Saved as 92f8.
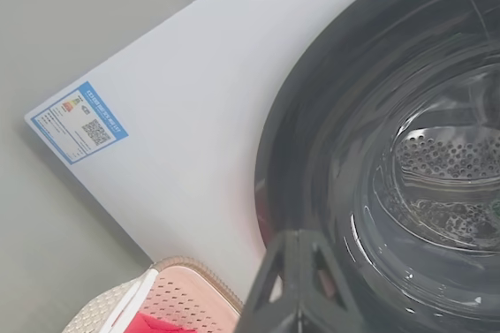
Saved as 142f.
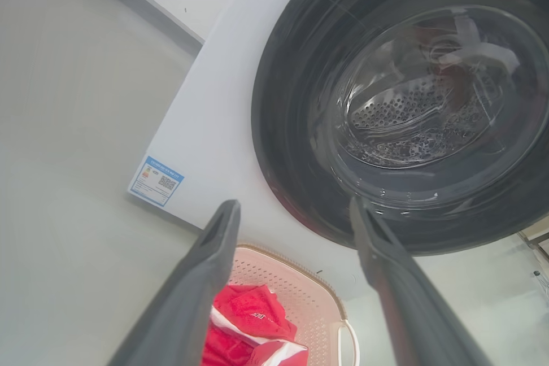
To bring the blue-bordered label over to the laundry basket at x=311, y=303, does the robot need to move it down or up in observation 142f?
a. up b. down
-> b.
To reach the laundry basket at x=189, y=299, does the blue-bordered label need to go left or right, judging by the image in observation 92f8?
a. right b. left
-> a.
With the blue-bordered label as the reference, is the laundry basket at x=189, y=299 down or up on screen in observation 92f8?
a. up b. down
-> b.
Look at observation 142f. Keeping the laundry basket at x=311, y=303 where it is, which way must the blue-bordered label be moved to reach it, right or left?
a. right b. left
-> a.
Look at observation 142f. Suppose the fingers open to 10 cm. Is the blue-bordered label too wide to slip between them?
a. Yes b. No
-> b.
